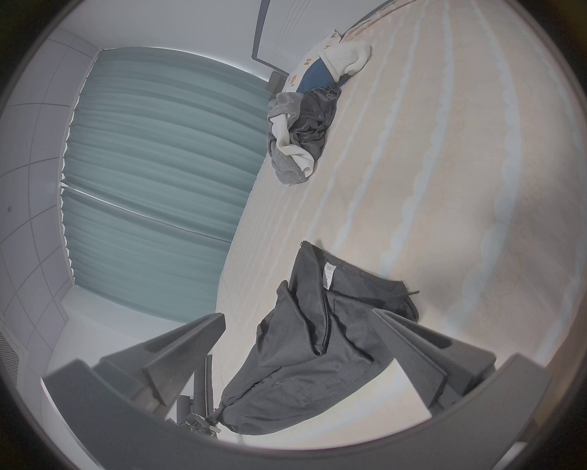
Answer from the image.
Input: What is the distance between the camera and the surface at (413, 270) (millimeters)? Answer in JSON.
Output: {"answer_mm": 110}
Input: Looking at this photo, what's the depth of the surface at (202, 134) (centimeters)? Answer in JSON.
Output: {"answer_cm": 119.0}
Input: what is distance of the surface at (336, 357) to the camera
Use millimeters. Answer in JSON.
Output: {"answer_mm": 133}
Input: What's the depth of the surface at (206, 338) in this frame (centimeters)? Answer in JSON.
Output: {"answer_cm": 6.6}
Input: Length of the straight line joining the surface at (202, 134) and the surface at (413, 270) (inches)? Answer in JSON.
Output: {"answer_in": 67.8}
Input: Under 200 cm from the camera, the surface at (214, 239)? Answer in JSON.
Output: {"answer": true}
